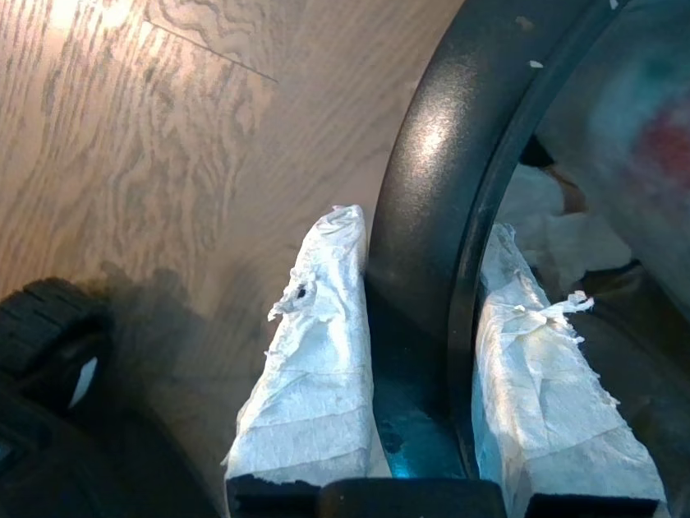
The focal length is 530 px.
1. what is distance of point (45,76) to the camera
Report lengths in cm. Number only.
50.3
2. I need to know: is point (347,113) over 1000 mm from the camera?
no
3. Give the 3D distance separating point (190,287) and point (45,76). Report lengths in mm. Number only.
237
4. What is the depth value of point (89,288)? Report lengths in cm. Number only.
54.8
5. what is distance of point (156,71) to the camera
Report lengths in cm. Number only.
47.9
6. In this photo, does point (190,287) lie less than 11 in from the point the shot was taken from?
no
